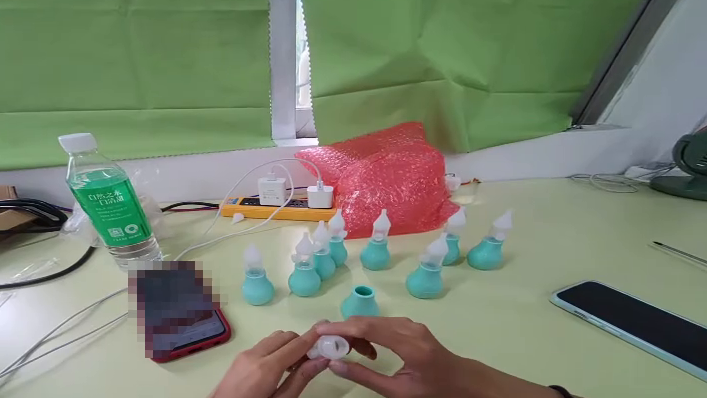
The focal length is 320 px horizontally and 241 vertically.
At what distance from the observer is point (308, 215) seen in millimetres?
549

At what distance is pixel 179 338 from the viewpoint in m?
0.255

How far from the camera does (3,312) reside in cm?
26.0

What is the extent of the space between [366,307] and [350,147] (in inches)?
15.85

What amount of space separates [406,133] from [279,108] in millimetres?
249

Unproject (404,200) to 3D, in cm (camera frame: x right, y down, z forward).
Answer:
(7.5, 0.6, 53.4)

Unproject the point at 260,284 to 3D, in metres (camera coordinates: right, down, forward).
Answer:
(-0.101, 0.125, 0.329)

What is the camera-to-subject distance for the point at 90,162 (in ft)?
0.994

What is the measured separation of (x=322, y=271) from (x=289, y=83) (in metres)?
0.482

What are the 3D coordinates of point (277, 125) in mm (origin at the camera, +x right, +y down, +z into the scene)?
(-156, -197, 663)

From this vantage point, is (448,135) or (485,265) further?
(448,135)

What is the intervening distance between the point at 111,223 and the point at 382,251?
332 millimetres

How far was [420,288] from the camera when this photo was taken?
36.9 centimetres

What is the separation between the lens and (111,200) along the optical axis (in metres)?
0.302

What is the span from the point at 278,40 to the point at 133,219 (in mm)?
480

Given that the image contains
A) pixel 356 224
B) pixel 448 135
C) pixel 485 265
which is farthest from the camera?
pixel 448 135

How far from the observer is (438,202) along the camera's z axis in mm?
590

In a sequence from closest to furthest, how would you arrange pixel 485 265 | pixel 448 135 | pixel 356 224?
pixel 485 265 → pixel 356 224 → pixel 448 135

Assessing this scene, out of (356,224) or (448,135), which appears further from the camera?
(448,135)

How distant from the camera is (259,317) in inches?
12.14

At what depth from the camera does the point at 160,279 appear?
37.4 cm

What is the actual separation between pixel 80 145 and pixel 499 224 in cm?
48.4
